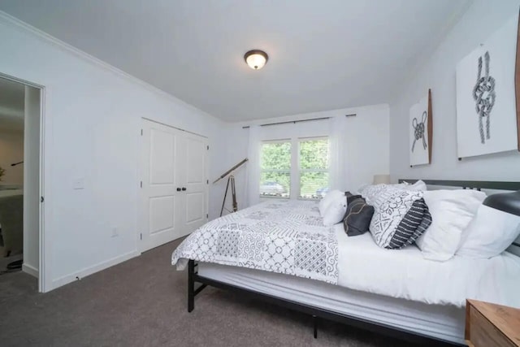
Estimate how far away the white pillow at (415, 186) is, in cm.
170.1
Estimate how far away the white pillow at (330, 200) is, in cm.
200.6
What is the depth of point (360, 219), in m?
1.42
